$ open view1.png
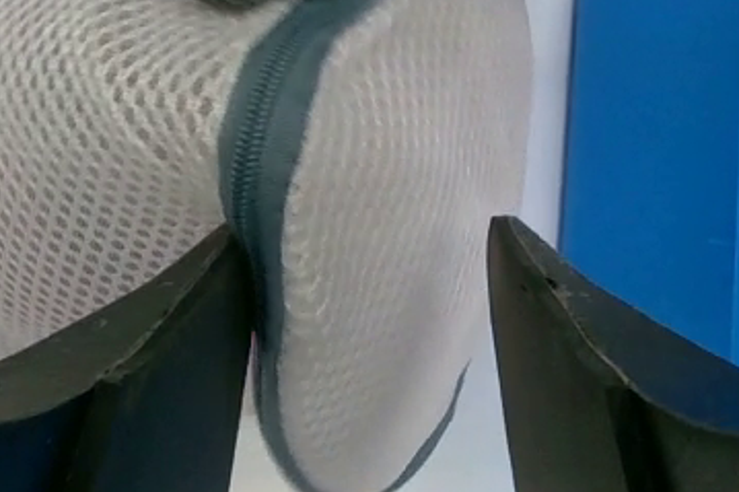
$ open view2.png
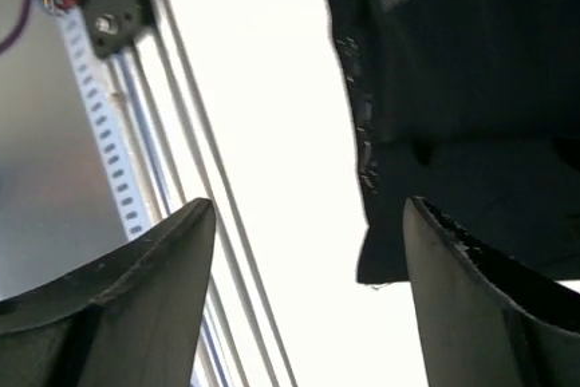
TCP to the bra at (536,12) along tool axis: 3 inches
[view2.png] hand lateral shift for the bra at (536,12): right by 3 inches
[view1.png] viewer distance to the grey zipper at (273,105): 5 inches
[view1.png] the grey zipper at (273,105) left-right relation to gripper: left
